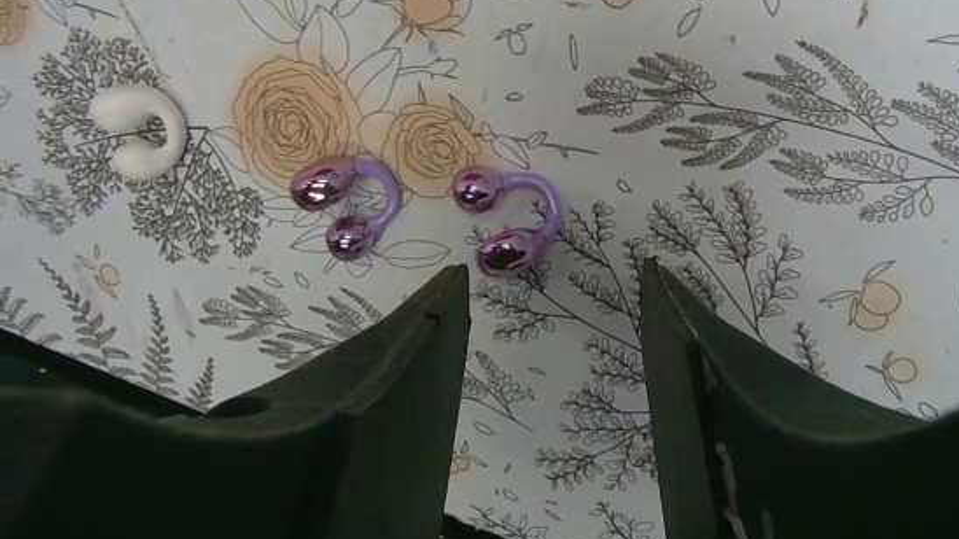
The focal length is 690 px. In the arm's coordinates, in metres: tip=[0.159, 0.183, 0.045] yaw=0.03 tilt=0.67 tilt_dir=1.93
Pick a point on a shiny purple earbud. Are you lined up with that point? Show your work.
Shiny purple earbud: pixel (324, 181)
Going straight down, the gripper lands at: (588, 235)
Offset right in the picture ~ -0.068 m
Offset up in the picture ~ 0.015 m
Picture right, in the arm's axes = (cos(yaw), sin(yaw)) = (cos(0.03), sin(0.03)) = (1.000, 0.030)
Picture up, in the arm's axes = (-sin(yaw), cos(yaw)) = (-0.030, 1.000)
Move = offset right * picture right + offset up * picture up = -0.068 * (1.000, 0.030) + 0.015 * (-0.030, 1.000) = (-0.068, 0.013) m
Target = tip + move = (0.159, 0.183) + (-0.068, 0.013) = (0.091, 0.196) m
Distance to move = sqrt((-0.068)**2 + 0.013**2) = 0.069 m
Lined up (within 0.02 m)? 0.069 >= 0.02, so no
